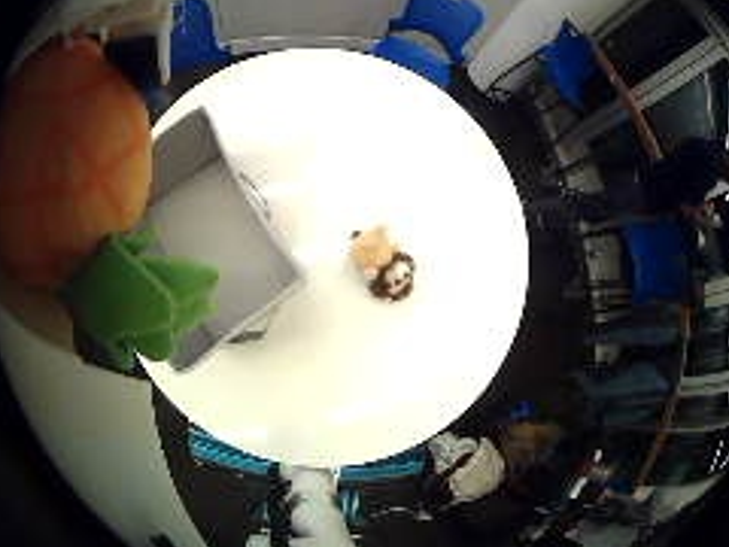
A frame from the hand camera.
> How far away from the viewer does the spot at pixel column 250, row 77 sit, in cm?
Approximately 42.2 cm.
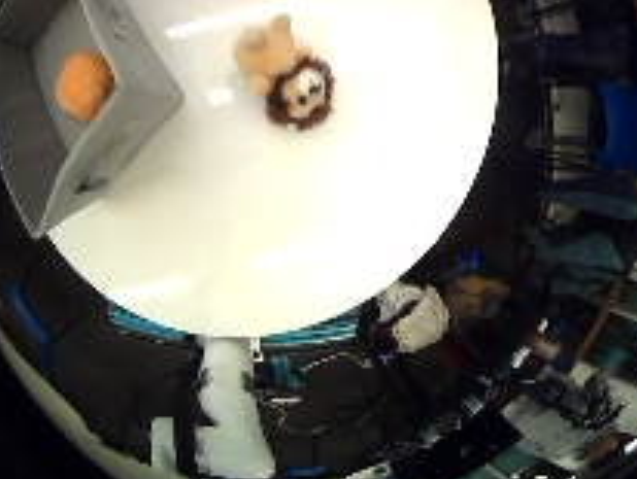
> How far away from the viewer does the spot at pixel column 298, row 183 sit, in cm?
Approximately 34.1 cm.
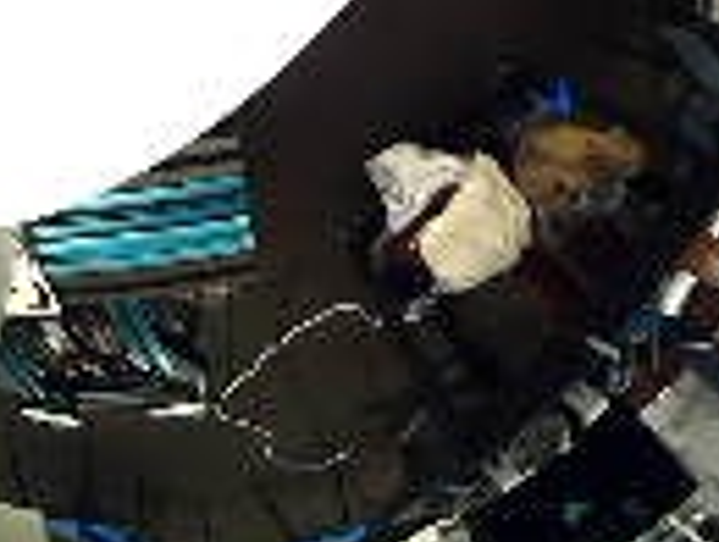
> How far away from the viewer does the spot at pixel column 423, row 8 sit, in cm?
Approximately 99.0 cm.
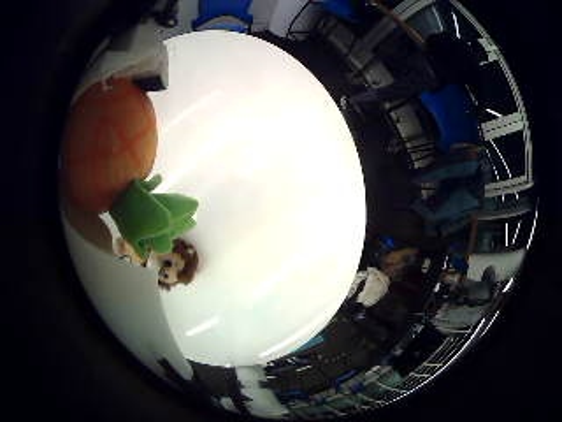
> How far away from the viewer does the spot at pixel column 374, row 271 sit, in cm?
Approximately 84.0 cm.
